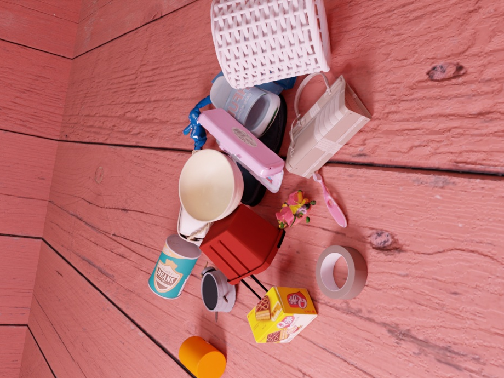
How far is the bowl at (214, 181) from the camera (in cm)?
104.4
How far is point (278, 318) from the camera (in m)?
0.932
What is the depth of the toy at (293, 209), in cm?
100.2
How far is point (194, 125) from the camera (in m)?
1.337
